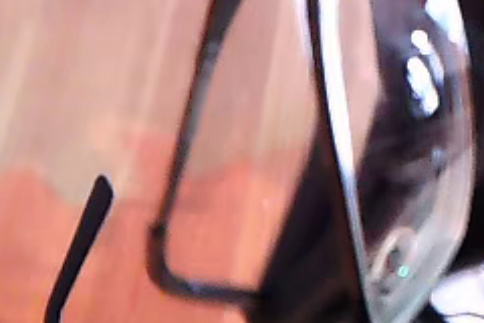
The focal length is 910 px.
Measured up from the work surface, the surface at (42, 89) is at 0.0 centimetres.
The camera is 30.1 centimetres above the work surface.
